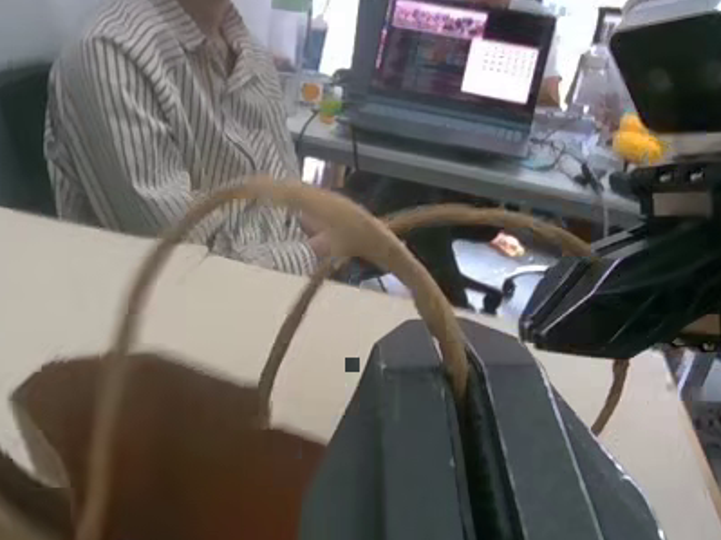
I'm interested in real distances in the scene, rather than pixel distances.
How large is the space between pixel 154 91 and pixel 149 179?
0.12 metres

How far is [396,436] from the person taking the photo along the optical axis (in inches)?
2.63

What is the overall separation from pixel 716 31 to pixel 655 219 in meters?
0.06

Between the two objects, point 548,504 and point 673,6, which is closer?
point 548,504

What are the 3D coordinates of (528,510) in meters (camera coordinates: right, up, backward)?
(0.014, -0.021, -0.061)

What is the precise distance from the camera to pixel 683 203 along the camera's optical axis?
232mm

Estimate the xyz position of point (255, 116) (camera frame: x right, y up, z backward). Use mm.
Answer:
(-164, 237, -1105)

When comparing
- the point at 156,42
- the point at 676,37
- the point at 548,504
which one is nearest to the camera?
the point at 548,504

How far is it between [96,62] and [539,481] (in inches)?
41.85

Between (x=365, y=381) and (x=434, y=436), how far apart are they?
14 millimetres

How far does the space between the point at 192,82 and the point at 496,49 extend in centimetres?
59.5

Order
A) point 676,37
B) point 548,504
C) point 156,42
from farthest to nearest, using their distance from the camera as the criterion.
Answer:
point 156,42
point 676,37
point 548,504

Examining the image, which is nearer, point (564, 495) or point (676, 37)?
point (564, 495)

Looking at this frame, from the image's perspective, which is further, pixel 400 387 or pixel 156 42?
pixel 156 42

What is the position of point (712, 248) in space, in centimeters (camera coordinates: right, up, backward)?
(11.2, 0.7, -22.8)

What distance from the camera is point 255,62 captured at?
3.587 feet

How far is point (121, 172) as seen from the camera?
1.01 m

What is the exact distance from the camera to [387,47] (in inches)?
54.54

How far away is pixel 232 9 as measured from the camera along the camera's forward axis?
101.9 centimetres

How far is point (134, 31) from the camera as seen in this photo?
980 mm

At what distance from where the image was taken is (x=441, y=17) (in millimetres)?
1341

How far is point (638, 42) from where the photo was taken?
0.705 feet

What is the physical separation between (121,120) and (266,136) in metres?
0.23
